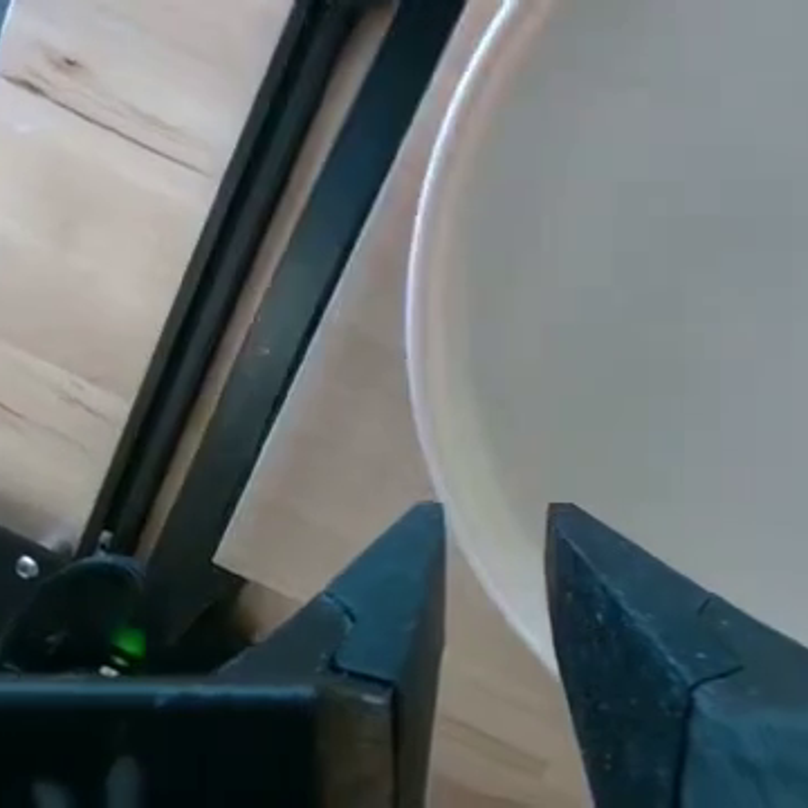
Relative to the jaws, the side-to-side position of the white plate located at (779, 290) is 0.069 m right.
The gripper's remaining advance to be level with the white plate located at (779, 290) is 0.071 m.
